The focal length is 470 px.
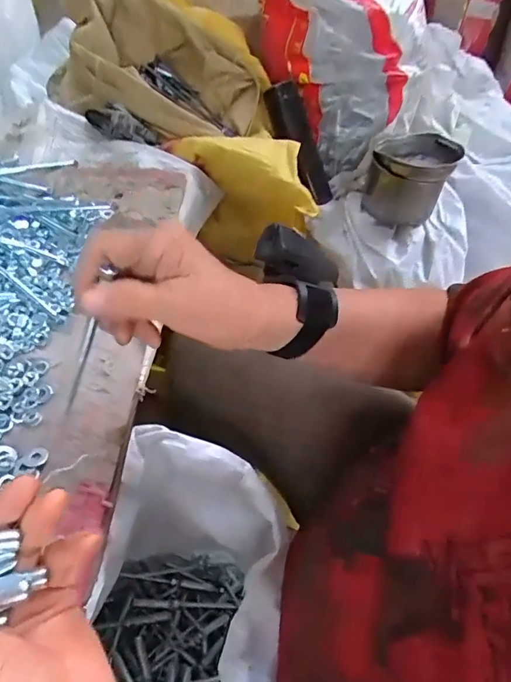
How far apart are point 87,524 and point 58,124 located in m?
0.572

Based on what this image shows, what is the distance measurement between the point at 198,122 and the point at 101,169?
0.204m

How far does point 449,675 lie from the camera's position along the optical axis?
192 millimetres

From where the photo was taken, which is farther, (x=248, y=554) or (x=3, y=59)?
(x=3, y=59)

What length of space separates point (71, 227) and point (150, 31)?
423 millimetres

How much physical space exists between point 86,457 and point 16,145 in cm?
48.6

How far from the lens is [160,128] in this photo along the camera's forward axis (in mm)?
729

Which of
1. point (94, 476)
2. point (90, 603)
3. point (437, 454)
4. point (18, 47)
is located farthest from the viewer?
point (18, 47)

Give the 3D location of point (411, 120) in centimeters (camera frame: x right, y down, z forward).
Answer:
(31.9, -45.0, 95.2)

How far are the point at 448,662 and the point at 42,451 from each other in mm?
313

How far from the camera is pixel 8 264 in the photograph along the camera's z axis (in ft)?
1.559

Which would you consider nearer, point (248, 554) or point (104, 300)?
point (104, 300)

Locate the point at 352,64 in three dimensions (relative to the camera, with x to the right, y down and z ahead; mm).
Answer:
(171, -489, 825)

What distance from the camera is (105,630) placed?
0.609 m

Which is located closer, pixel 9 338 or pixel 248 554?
pixel 9 338

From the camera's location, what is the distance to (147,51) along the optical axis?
776 mm

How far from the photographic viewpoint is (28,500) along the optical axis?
0.848ft

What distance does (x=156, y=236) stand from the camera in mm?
290

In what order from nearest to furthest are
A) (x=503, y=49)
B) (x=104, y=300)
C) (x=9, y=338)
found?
(x=104, y=300), (x=9, y=338), (x=503, y=49)

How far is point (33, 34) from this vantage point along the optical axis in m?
1.026

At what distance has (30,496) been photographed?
0.259 m

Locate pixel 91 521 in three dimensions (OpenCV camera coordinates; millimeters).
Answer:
(-121, 133, 344)

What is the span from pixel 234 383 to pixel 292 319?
0.677 ft
